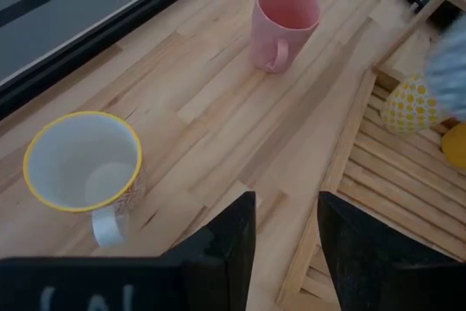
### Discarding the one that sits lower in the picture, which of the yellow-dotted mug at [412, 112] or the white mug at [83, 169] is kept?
the yellow-dotted mug

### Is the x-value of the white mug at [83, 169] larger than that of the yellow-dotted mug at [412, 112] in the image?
no

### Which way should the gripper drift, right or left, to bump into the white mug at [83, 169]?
left

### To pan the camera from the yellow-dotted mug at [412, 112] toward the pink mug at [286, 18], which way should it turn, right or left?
left

